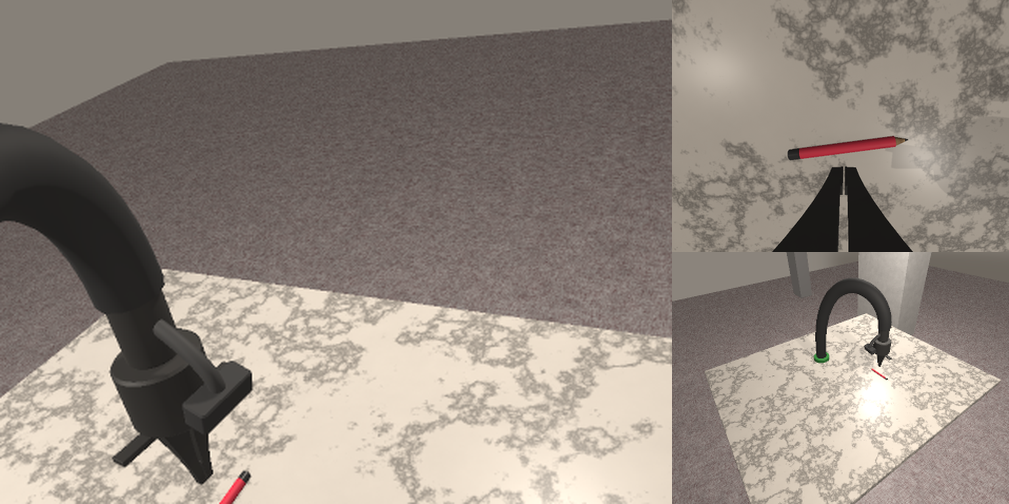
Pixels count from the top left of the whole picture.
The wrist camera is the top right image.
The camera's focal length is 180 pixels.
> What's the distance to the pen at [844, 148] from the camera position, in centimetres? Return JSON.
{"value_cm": 17.0}
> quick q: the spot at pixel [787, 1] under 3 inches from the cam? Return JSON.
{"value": false}
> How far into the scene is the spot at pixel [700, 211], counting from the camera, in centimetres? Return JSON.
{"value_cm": 20.2}
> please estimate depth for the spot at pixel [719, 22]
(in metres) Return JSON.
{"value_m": 0.151}
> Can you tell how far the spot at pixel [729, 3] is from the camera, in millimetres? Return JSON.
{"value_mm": 147}
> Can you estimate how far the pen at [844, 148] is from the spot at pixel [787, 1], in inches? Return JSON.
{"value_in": 5.3}
